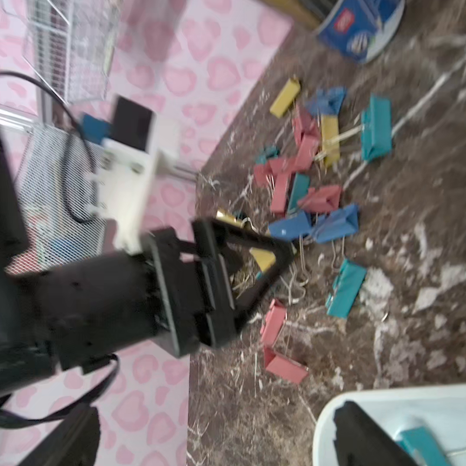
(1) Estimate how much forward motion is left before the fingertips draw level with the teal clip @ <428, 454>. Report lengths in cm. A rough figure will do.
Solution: 6
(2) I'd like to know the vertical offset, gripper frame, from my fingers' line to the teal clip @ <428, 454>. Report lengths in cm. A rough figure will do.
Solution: down by 11
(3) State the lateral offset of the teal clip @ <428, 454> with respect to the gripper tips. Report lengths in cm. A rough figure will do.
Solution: right by 14
